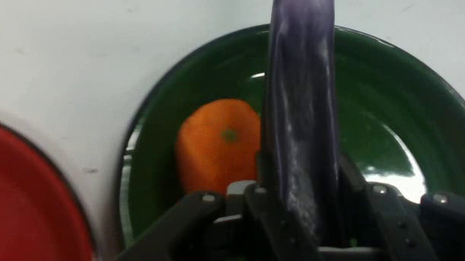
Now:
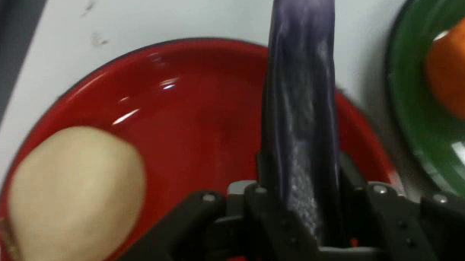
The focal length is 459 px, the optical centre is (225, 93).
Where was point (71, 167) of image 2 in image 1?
out of view
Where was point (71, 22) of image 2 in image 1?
out of view
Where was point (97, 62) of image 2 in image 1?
out of view
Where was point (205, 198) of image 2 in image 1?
on the gripper
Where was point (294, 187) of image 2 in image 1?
moved
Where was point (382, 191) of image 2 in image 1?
on the gripper
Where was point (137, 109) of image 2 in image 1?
out of view
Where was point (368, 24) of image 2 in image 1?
[137, 102]
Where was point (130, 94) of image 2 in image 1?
out of view
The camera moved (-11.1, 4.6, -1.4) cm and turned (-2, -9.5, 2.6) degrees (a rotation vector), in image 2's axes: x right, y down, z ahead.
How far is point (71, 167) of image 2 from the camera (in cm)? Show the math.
In image 1: out of view, so can't triangulate
Depth by eye ≈ 24.9 cm
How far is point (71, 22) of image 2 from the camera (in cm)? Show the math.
In image 1: out of view, so can't triangulate
Depth by eye ≈ 37.5 cm
